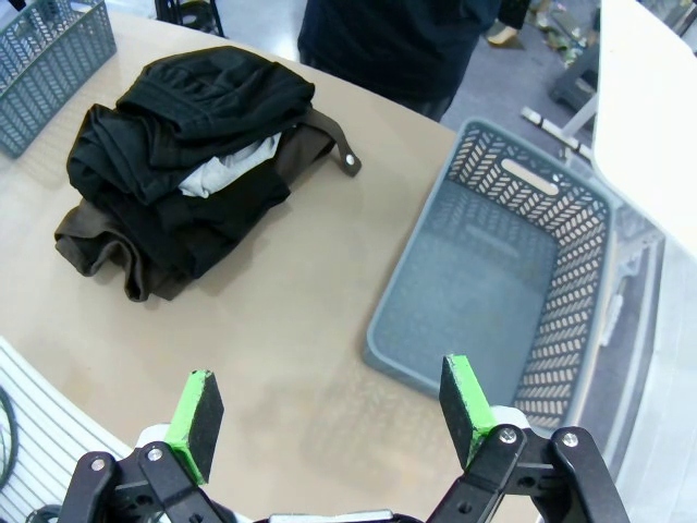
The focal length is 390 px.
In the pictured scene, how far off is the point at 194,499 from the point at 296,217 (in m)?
0.437

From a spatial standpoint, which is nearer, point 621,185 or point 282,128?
point 282,128

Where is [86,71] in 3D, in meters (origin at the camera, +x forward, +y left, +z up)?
(0.522, 0.458, 0.346)

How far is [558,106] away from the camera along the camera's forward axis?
6.144 ft

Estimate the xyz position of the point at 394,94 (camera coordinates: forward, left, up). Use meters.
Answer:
(0.734, -0.092, 0.349)

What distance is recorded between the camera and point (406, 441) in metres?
0.422

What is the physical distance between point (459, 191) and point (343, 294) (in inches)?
8.71

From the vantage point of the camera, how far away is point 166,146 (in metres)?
0.330

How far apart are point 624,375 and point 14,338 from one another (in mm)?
1995

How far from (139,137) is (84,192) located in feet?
0.276

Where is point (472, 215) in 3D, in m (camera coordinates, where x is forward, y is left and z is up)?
(0.522, -0.169, 0.074)

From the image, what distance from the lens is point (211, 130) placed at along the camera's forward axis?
32.9 cm

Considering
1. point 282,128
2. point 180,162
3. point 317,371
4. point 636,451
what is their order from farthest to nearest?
1. point 636,451
2. point 317,371
3. point 282,128
4. point 180,162

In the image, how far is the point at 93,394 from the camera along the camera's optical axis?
39.3 centimetres

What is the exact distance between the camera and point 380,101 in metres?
0.573

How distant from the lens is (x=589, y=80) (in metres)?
1.756

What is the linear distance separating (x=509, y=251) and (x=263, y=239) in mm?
327

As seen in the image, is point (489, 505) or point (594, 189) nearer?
point (489, 505)

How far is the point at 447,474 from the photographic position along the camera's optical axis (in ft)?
1.354

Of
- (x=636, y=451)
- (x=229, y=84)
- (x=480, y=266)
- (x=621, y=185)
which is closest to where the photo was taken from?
(x=229, y=84)

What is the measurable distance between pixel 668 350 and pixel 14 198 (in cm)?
215.2

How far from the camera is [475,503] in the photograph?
0.239 ft

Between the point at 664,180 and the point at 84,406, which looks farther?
the point at 664,180
